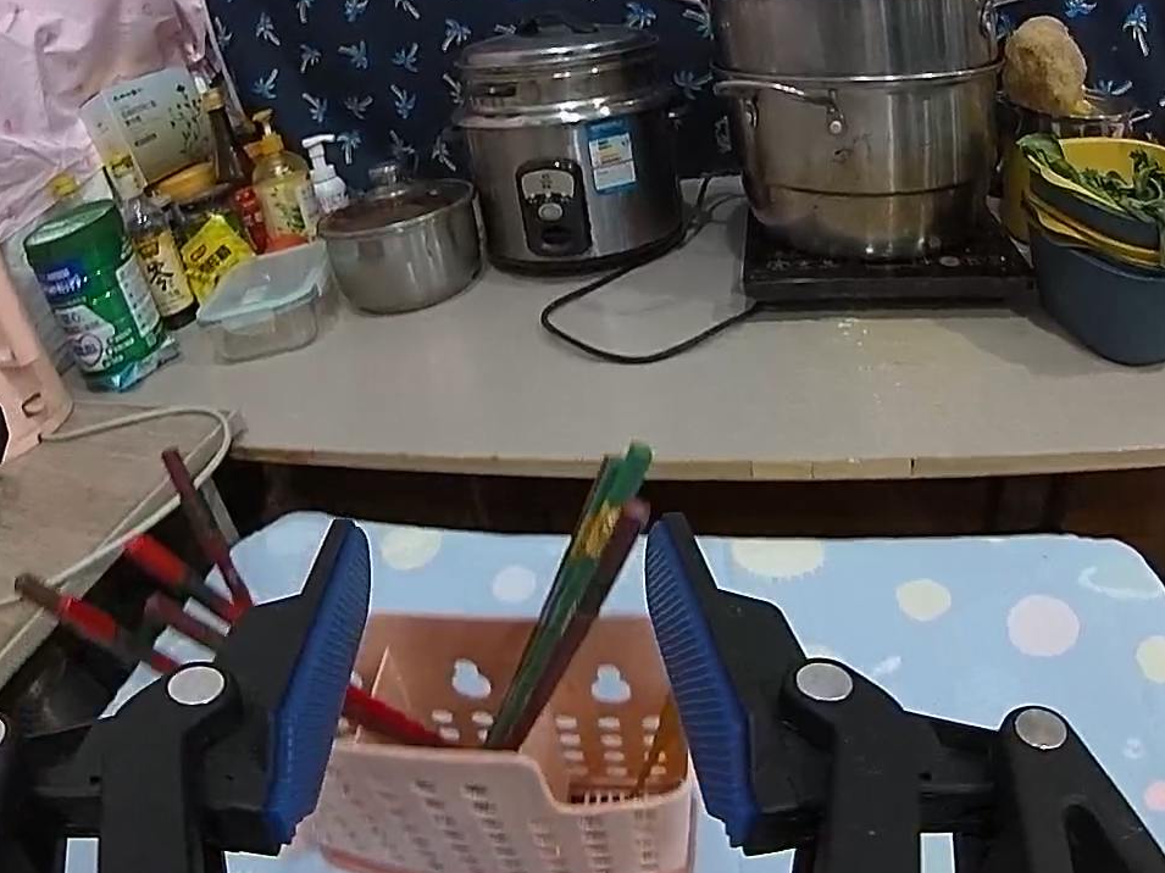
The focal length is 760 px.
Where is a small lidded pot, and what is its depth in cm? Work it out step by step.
Location: (400, 243)
Endpoints: (330, 262), (477, 225)
Span in the image = √((477 - 330)² + (262 - 225)²) = 152 px
True span ≈ 17.2 cm
Distance = focal length × true span / span in the image = 760 × 17.2 / 152 = 86.0 cm
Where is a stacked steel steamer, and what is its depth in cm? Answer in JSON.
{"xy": [858, 72], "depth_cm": 53.9}
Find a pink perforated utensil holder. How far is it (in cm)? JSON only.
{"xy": [504, 804], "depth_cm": 23.6}
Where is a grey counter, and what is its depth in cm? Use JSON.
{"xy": [870, 389], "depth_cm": 54.1}
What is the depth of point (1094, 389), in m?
0.466
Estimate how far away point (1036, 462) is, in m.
0.430
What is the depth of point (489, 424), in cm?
61.0
